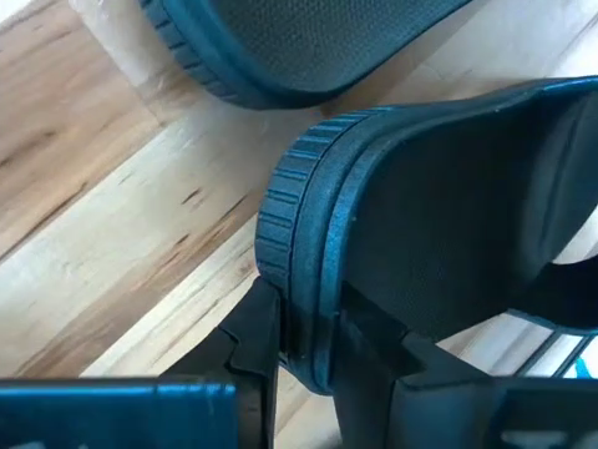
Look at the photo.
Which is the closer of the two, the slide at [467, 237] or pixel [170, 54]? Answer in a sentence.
Pixel [170, 54] is closer.
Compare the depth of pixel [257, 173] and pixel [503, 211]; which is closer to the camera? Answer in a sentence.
Pretty sure it's pixel [257, 173].
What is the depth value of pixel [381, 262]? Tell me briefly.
Roughly 155 millimeters from the viewpoint.
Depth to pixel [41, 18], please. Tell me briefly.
Around 96 millimeters.
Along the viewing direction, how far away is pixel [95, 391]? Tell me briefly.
About 33 millimeters from the camera.
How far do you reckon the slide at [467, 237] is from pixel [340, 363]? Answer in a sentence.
They're about 125 millimeters apart.
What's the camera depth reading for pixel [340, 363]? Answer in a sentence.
The depth is 85 millimeters.
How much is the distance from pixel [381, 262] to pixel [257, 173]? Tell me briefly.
About 58 millimeters.
